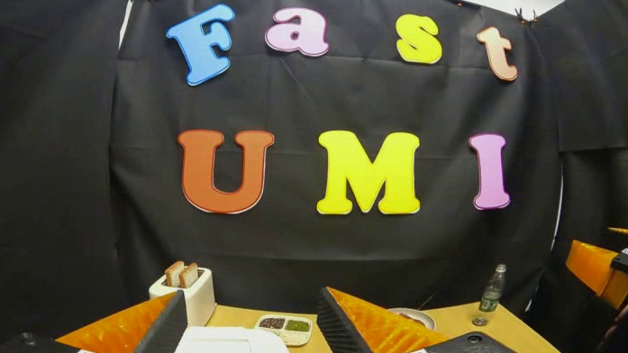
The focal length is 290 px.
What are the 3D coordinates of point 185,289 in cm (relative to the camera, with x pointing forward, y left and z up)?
(60.5, 30.3, -32.2)

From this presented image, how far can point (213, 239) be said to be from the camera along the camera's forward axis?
89.9 cm

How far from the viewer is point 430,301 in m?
0.911

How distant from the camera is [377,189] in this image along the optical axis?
37.35 inches

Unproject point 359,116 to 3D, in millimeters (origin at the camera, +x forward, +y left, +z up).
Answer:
(940, -155, 225)

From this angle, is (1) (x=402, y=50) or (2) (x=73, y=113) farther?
(1) (x=402, y=50)

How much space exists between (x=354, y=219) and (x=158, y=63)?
95.2 centimetres

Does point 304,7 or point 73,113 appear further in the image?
point 304,7

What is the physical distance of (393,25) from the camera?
93.8 cm

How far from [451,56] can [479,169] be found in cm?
49.1

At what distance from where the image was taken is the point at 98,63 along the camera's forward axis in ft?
2.376

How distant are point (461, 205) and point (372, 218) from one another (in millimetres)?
328

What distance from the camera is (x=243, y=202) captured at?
920 mm

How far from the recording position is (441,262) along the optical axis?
35.91 inches

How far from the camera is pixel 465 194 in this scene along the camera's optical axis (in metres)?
0.914

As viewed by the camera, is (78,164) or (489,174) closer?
(78,164)

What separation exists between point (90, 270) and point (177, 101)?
75.6 centimetres

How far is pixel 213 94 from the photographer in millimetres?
905

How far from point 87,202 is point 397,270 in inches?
42.77

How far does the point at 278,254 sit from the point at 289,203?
0.198 m

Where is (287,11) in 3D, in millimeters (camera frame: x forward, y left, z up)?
(912, 70, 700)
